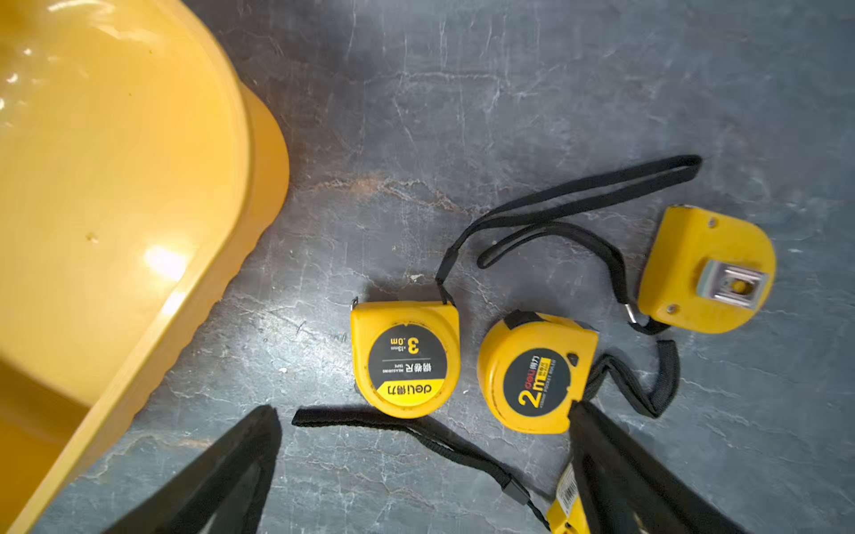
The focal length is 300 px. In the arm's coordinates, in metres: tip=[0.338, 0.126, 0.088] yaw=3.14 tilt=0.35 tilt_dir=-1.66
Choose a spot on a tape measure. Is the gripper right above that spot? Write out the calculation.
Tape measure: pixel (405, 336)
Going straight down, the gripper lands at: (419, 357)
Error right in the picture ≈ -0.007 m
Error up in the picture ≈ 0.009 m
Picture right, in the arm's axes = (cos(yaw), sin(yaw)) = (cos(3.14), sin(3.14)) = (-1.000, 0.002)
Picture up, in the arm's axes = (-sin(yaw), cos(yaw)) = (-0.002, -1.000)
Move = error right × picture right + error up × picture up = -0.007 × (-1.000, 0.002) + 0.009 × (-0.002, -1.000) = (0.007, -0.009) m
New position = tip + move = (0.338, 0.126) + (0.007, -0.009) = (0.345, 0.117) m
Length of the move = √(0.007² + (-0.009)²) = 0.011 m
Lined up (within 0.02 m)? 0.011 < 0.02, so yes
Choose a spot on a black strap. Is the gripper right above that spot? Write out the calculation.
Black strap: pixel (458, 451)
Going straight down, the gripper lands at: (419, 357)
Error right in the picture ≈ 0.025 m
Error up in the picture ≈ -0.070 m
Picture right, in the arm's axes = (cos(yaw), sin(yaw)) = (cos(3.14), sin(3.14)) = (-1.000, 0.002)
Picture up, in the arm's axes = (-sin(yaw), cos(yaw)) = (-0.002, -1.000)
Move = error right × picture right + error up × picture up = 0.025 × (-1.000, 0.002) + (-0.070) × (-0.002, -1.000) = (-0.025, 0.070) m
New position = tip + move = (0.338, 0.126) + (-0.025, 0.070) = (0.313, 0.196) m
Length of the move = √((-0.025)² + 0.070²) = 0.074 m
Lined up (within 0.02 m)? 0.074 ≥ 0.02, so no
